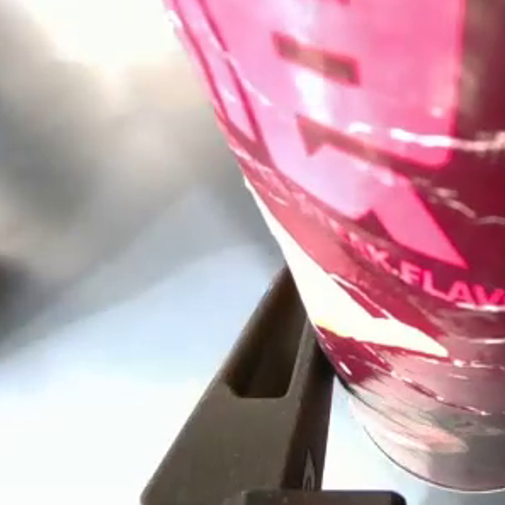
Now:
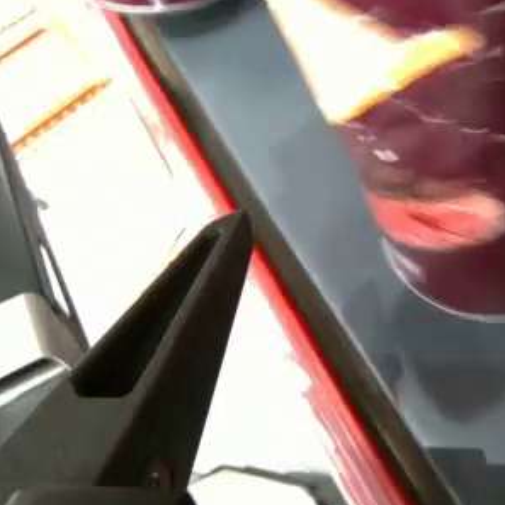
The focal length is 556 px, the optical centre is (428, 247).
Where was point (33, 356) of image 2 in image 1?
out of view
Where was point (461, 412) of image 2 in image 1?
out of view
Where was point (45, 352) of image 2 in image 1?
out of view
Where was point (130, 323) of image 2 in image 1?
on the gripper
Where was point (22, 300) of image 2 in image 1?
out of view
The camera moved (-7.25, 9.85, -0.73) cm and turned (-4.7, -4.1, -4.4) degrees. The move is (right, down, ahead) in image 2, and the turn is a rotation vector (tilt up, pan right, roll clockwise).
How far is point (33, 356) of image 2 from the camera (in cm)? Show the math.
Same point in image 1: out of view, so can't triangulate
Depth by eye ≈ 31.8 cm
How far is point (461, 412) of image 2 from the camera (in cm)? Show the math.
Same point in image 1: out of view, so can't triangulate
Depth by eye ≈ 15.1 cm
